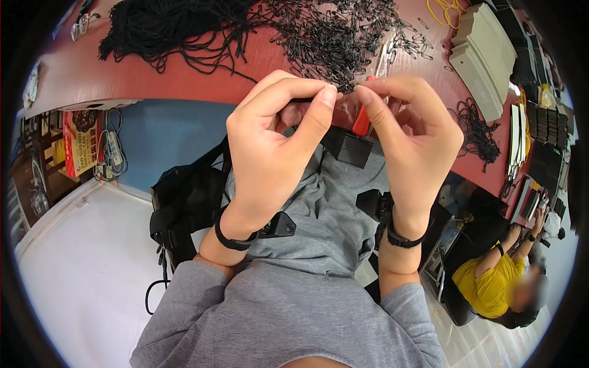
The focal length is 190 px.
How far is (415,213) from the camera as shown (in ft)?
0.46

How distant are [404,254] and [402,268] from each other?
2.6cm

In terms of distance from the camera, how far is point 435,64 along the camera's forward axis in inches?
5.56

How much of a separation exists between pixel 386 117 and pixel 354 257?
1.221 ft

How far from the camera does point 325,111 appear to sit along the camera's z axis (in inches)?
4.56

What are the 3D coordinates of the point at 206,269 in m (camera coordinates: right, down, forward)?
(-0.127, 0.116, 0.231)

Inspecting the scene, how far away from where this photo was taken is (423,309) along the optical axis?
190 millimetres

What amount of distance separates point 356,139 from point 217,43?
17.2cm

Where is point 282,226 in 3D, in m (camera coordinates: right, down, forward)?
(-0.017, 0.048, 0.235)

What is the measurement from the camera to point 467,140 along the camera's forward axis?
0.18 m

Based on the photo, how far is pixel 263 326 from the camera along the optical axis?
0.15 meters

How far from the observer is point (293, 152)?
0.12m

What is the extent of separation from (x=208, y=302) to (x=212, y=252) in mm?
82

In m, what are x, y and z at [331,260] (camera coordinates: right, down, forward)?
(0.063, 0.129, 0.318)

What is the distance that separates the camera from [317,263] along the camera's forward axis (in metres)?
0.30

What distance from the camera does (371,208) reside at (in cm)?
21.6
